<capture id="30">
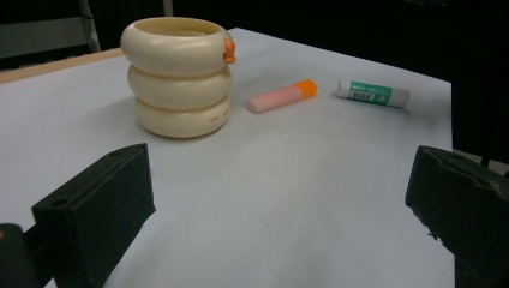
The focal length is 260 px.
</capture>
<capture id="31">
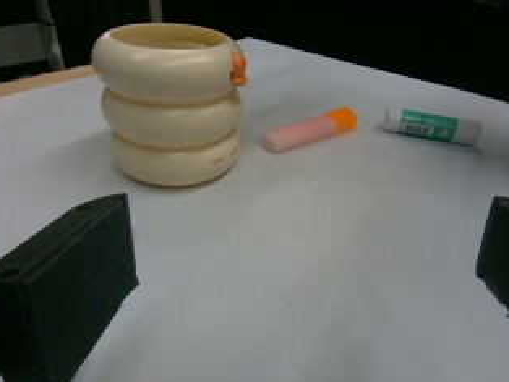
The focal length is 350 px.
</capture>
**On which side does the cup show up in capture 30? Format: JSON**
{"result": "left"}

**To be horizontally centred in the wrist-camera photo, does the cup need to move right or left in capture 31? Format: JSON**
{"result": "right"}

